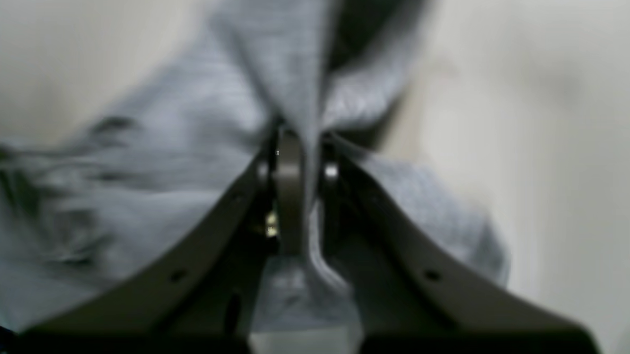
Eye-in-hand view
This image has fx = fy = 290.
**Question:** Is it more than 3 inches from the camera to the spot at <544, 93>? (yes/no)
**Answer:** yes

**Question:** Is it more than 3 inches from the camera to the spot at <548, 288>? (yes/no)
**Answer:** yes

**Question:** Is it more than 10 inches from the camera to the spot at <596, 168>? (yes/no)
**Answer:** no

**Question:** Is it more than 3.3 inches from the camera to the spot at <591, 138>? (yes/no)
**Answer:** yes

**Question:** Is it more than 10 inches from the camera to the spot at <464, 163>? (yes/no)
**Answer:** no

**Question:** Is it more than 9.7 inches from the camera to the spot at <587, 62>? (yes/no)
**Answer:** no

